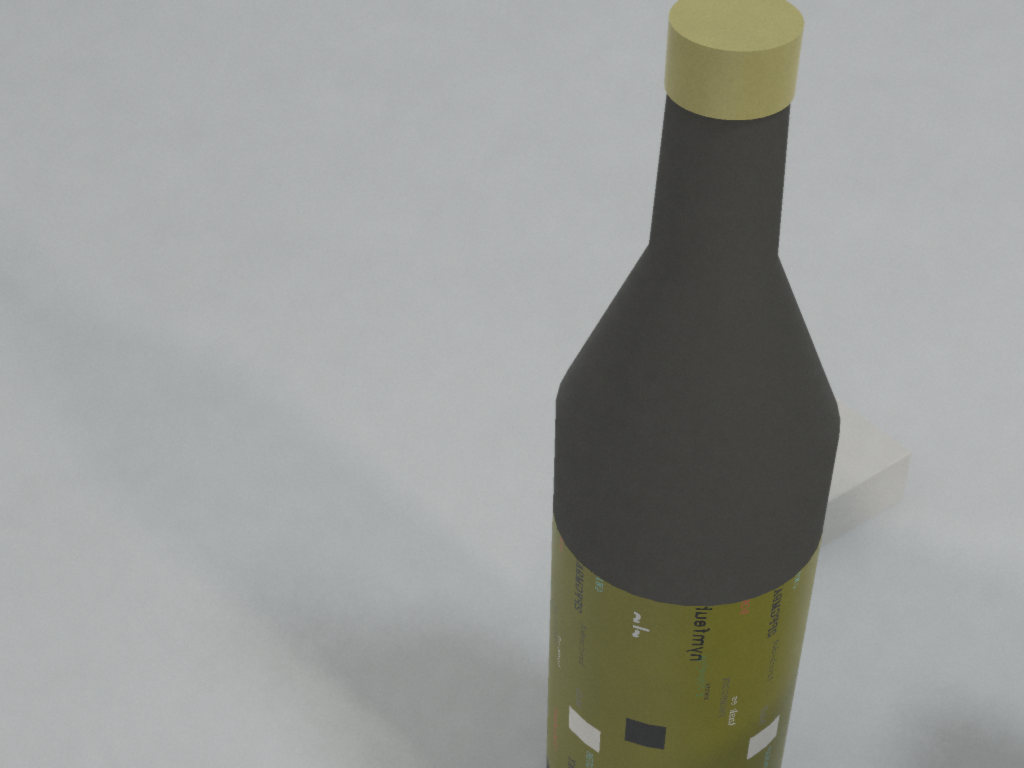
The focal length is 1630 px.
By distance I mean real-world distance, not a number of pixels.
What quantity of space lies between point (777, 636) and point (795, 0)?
25.78 inches

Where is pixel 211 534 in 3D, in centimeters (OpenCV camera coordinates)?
(-12.2, 6.1, 65.9)

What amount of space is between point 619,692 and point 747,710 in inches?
1.48

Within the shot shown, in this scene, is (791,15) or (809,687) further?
(809,687)

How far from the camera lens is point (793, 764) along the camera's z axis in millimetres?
573

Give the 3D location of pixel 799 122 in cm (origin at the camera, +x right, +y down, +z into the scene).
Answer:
(16.0, -14.6, 90.5)

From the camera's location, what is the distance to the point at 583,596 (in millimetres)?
448

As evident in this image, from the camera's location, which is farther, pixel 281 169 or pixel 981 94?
pixel 981 94

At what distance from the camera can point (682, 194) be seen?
37.8cm

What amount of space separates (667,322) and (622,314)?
0.016 meters

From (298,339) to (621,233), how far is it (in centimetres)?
17.7

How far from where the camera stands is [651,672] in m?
0.449

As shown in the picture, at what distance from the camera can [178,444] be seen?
27.58 inches

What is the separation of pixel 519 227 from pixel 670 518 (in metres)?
0.433

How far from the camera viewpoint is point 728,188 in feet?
1.222

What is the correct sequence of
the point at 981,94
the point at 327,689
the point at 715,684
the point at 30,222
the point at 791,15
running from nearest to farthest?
1. the point at 791,15
2. the point at 715,684
3. the point at 327,689
4. the point at 30,222
5. the point at 981,94

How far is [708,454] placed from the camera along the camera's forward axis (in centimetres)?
40.2

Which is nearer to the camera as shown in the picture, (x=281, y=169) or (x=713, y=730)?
(x=713, y=730)

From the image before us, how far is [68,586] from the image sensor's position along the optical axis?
0.637m

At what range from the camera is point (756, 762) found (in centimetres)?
48.6

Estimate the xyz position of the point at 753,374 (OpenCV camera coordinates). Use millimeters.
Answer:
(59, -2, 398)

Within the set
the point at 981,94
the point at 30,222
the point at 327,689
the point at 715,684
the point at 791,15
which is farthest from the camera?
the point at 981,94
